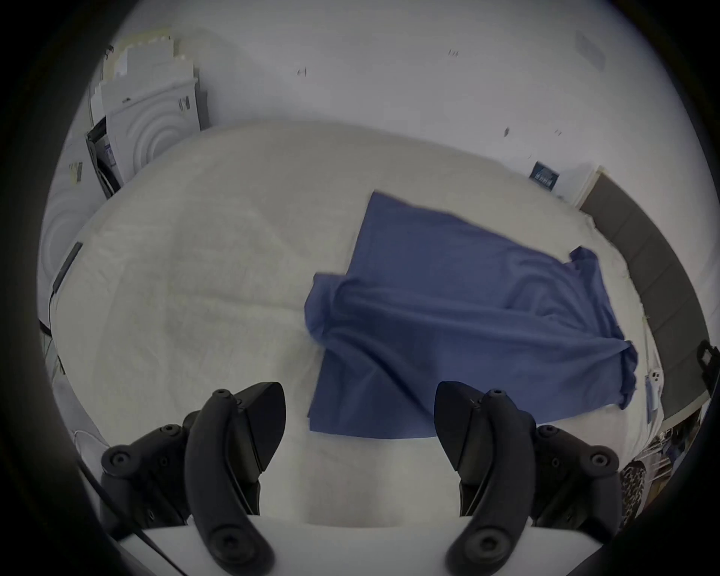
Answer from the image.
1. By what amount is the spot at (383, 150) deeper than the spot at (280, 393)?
The spot at (383, 150) is more remote from the camera than the spot at (280, 393) by 41.0 cm.
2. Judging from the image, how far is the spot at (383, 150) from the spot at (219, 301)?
The 3D distance between the spot at (383, 150) and the spot at (219, 301) comes to 55.4 cm.
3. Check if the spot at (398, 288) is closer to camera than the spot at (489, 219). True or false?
True
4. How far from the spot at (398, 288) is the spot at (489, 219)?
The distance separating the spot at (489, 219) and the spot at (398, 288) is roughly 28.9 cm.
